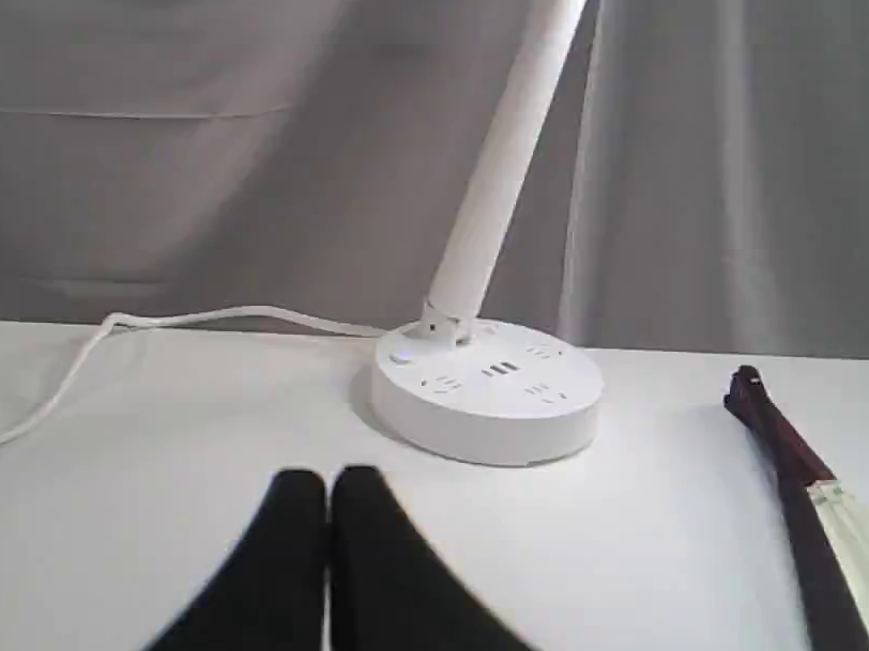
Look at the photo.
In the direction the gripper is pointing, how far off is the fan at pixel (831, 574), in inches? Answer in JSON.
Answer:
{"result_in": 11.2}
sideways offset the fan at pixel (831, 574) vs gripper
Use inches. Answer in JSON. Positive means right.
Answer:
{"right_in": 9.7}
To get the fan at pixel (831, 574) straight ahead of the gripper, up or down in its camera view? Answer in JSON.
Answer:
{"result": "down"}
